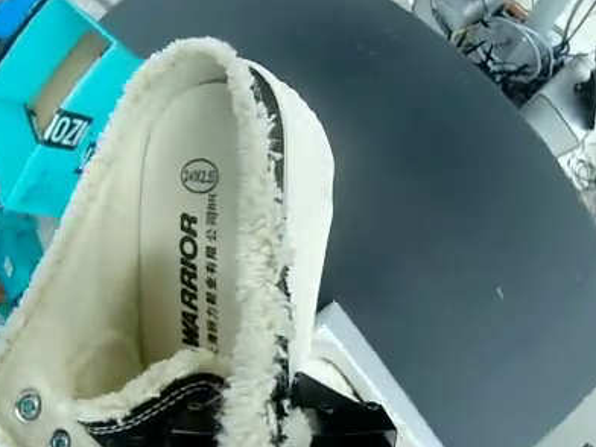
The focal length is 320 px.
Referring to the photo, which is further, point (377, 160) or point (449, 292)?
point (377, 160)

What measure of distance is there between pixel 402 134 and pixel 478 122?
4.54 inches

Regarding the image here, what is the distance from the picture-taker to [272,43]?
44.0 centimetres

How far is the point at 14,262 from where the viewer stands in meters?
1.177

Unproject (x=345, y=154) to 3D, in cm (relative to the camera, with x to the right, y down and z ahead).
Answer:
(6.1, -8.9, 40.2)

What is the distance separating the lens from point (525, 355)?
0.328m

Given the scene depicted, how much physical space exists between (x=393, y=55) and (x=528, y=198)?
27.1 centimetres

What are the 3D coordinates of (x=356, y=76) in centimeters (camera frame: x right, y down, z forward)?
(8.2, -20.6, 41.1)

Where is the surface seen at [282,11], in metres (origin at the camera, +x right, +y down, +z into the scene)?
(-0.021, -0.353, 0.446)

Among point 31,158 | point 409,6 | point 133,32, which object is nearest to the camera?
point 31,158

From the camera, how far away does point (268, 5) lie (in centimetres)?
45.3

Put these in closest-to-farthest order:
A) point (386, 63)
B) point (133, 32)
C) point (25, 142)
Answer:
point (386, 63)
point (25, 142)
point (133, 32)

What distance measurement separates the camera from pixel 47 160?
339 mm

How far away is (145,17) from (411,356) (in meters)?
0.757

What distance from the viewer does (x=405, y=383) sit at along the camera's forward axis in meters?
0.353

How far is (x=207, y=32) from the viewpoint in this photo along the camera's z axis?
46.6 centimetres

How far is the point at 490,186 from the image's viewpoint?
0.365 meters

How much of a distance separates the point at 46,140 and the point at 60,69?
1.314ft

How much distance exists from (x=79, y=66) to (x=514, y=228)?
2.762ft

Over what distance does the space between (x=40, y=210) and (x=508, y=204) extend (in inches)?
26.50

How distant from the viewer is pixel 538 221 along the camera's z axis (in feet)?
1.140

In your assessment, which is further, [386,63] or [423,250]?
[386,63]

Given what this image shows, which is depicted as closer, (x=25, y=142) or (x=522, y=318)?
(x=522, y=318)
